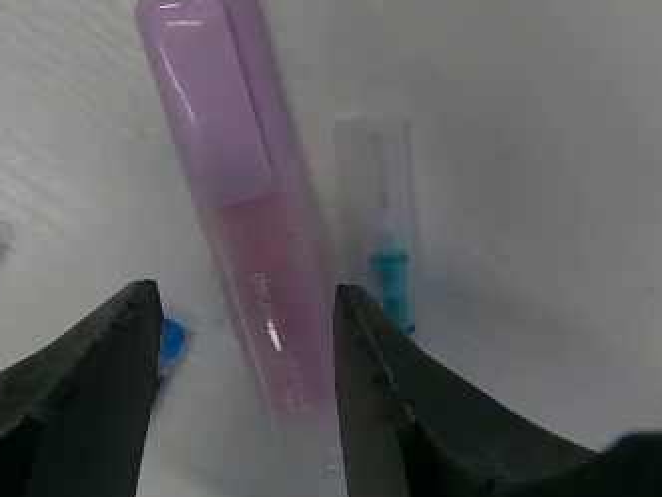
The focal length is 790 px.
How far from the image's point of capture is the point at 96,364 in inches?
4.00

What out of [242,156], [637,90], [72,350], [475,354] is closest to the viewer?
[72,350]

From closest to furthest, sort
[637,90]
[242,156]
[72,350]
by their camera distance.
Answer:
[72,350] → [242,156] → [637,90]

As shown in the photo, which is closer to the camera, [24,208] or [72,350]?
[72,350]

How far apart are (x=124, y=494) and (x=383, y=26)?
0.103 meters

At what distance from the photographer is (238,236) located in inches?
5.70

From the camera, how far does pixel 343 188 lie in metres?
0.174

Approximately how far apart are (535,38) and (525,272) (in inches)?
2.08

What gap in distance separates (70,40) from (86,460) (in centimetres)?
9.7

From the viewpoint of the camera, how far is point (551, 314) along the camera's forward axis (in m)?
0.188

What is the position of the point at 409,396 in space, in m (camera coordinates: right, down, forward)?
(0.009, 0.017, 0.093)

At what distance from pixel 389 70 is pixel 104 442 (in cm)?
9.7

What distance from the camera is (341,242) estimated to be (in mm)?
178

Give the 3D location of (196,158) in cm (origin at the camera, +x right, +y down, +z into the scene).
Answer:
(-2.5, -1.7, 14.2)

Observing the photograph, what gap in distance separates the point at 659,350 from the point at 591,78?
6.9 centimetres

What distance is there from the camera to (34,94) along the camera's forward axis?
16.3cm

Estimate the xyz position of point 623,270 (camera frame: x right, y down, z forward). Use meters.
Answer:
(0.067, 0.005, 0.185)

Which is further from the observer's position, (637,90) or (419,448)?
(637,90)

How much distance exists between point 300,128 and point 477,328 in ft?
0.209

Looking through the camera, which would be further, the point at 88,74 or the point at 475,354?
the point at 475,354

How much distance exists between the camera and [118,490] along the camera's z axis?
4.60 inches

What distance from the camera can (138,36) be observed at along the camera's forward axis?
160 millimetres

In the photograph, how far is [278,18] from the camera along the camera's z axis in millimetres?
160
